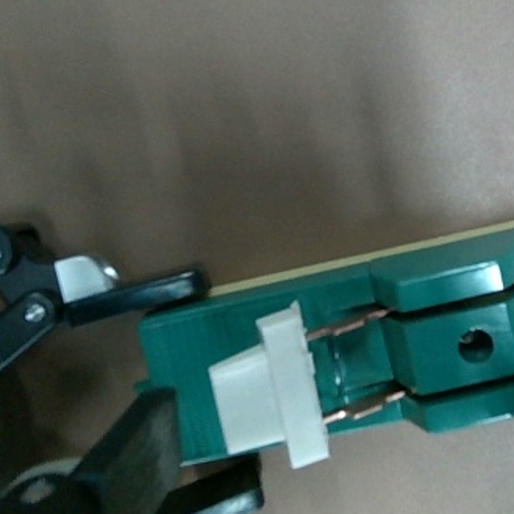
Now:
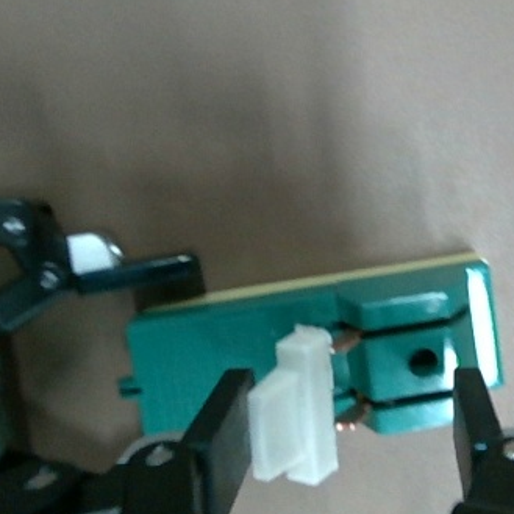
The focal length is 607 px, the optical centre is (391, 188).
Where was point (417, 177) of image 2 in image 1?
[458, 135]
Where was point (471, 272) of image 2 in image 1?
out of view
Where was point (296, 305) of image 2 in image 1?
[323, 289]
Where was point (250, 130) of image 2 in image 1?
[266, 96]
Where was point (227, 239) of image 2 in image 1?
[249, 220]
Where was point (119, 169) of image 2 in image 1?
[128, 150]
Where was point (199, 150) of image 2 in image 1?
[211, 123]
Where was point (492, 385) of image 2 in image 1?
out of view
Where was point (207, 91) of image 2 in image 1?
[215, 56]
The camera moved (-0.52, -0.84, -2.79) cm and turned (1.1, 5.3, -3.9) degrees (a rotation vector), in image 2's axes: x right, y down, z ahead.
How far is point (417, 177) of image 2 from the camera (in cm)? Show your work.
Same point in image 1: (458, 135)
Lens distortion: small
Without the rotation = (458, 135) rotated by (-1.1, -5.3, 3.9) degrees = (405, 150)
Parallax in y = 150 − 177 = -27 px
Pixels from centre = 150 − 188 = -38 px
Depth = (focal length × move down − pixels from centre × move ahead) / parallax = (607 × (-0.84) − (-38) × (-2.79)) / (-27) = (-509.88 − 106.02) / (-27) = -615.9 / (-27) = 22.8 cm
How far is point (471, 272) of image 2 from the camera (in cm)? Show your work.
Same point in image 1: out of view, so can't triangulate
Depth ≈ 20.2 cm
